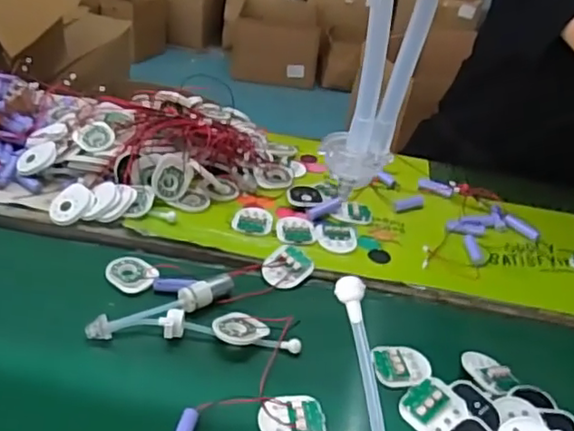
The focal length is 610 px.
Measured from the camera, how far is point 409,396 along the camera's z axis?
58.1 centimetres

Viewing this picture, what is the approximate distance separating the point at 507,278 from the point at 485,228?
9.7 centimetres

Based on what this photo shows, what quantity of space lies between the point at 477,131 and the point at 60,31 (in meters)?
1.623

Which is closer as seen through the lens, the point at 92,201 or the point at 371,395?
the point at 371,395

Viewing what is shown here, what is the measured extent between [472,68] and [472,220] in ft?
1.250

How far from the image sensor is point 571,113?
893mm

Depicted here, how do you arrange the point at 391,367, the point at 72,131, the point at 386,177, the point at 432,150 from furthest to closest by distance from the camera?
the point at 432,150
the point at 386,177
the point at 72,131
the point at 391,367

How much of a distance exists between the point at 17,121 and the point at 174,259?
36.8 cm

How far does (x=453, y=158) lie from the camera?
115.7 cm

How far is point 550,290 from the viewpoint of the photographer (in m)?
0.766

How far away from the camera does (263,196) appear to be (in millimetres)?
855

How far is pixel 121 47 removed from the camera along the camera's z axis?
8.343ft

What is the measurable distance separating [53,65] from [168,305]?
5.806ft

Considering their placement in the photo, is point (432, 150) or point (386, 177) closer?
point (386, 177)

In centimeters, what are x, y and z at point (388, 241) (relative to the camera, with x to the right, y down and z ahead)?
(13.0, 3.4, 79.4)

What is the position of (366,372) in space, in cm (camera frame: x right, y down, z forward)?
(3.6, 7.1, 27.9)

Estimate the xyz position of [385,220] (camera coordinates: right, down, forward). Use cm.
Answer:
(13.6, 0.6, 85.1)

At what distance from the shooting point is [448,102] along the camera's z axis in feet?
3.831

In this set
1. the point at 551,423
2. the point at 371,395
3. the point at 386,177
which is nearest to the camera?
the point at 371,395

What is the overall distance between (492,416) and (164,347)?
1.050 feet

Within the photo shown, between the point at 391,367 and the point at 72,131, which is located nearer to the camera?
the point at 391,367

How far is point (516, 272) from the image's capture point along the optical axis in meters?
0.779

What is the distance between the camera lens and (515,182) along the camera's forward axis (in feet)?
3.435
